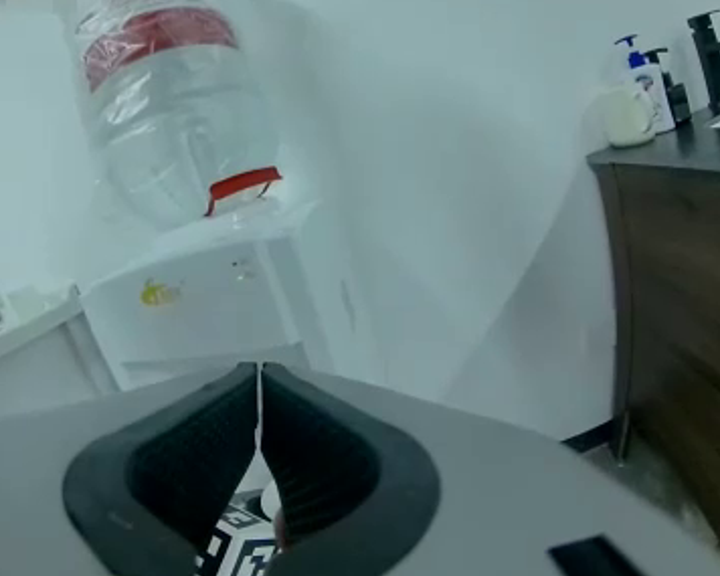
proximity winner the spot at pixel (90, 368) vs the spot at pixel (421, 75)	The spot at pixel (421, 75).
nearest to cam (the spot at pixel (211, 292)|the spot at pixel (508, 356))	The spot at pixel (211, 292).
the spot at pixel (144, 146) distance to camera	0.238 meters.
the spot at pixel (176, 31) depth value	0.209 meters.
